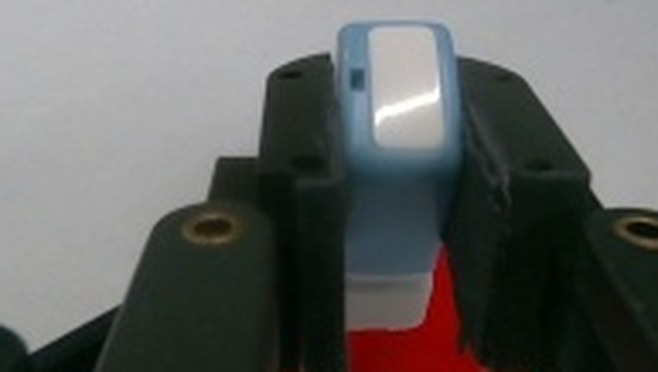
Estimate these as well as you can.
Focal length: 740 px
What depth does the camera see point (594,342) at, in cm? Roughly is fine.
Measured from the camera, point (594,342) is 8 centimetres away.

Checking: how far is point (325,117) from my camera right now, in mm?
From the viewpoint of this photo, point (325,117) is 97 millimetres away.

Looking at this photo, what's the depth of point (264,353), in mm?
Looking through the camera, point (264,353) is about 63 millimetres away.

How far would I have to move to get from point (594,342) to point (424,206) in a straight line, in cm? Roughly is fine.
The real-world distance between point (594,342) and point (424,206) is approximately 3 centimetres.

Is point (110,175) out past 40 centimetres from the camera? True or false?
False

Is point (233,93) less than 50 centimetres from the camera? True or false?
True

